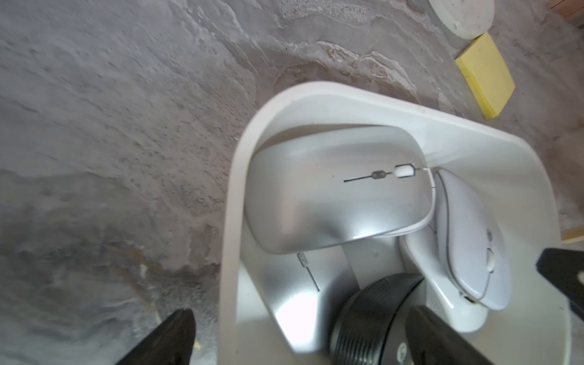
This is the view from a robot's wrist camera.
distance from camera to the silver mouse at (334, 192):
13.0 cm
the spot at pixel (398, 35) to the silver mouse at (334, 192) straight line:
18.6 cm
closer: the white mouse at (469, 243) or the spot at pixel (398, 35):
The white mouse at (469, 243)
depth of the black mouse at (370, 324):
11.9 cm
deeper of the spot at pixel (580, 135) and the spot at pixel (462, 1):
The spot at pixel (580, 135)
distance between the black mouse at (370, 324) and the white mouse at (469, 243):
8.8 cm
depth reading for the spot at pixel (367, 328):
11.8 cm
